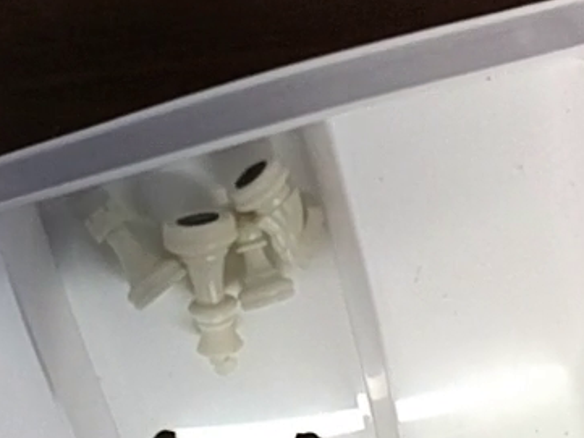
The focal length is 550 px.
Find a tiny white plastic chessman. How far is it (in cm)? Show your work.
Pixel: (151, 272)
Endpoints: (97, 210), (163, 292)
Apparent span = √((163 − 97)² + (292 − 210)²) = 105 px
Actual span ≈ 2.8 cm
Depth = focal length × actual span / apparent span = 550 × 2.8 / 105 = 14.7 cm
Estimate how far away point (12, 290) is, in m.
0.150
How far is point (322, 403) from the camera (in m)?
0.156
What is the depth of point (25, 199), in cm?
11.4
